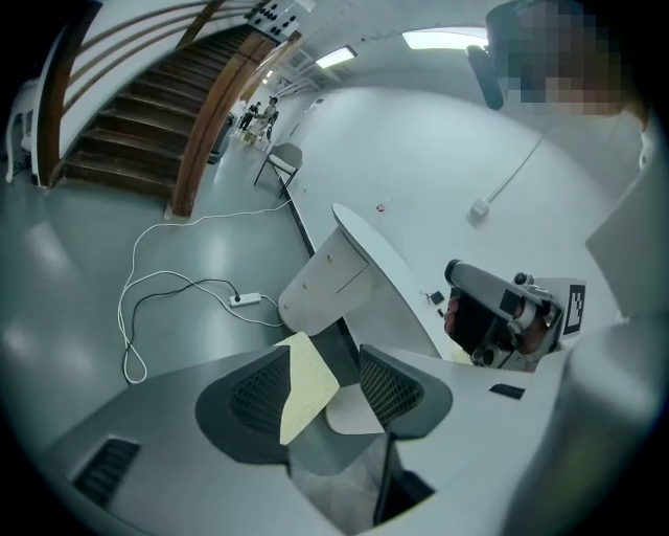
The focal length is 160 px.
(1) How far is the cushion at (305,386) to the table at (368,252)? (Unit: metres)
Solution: 0.476 metres.
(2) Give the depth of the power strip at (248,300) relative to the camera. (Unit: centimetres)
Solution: 88.9 centimetres.
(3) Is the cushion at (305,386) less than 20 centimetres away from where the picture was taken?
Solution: No.
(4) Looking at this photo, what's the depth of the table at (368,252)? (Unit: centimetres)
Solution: 54.4 centimetres.
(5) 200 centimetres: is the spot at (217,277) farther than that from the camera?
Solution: No.
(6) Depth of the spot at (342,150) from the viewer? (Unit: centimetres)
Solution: 164.2 centimetres.
